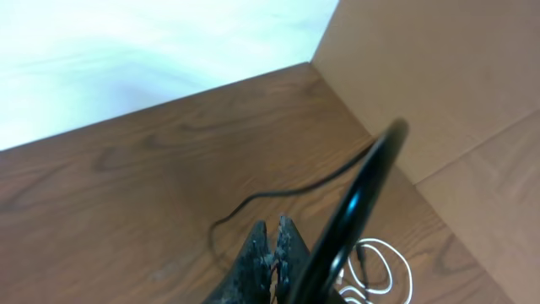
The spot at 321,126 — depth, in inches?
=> 25.4in from the camera.
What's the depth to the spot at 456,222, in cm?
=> Roughly 55.6cm.
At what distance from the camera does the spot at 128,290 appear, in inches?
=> Somewhere near 15.7in.
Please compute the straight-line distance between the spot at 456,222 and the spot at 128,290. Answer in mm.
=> Straight line: 615mm.
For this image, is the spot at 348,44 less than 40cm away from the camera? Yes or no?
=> no
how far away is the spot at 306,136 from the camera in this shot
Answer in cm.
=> It's 61.8cm away.
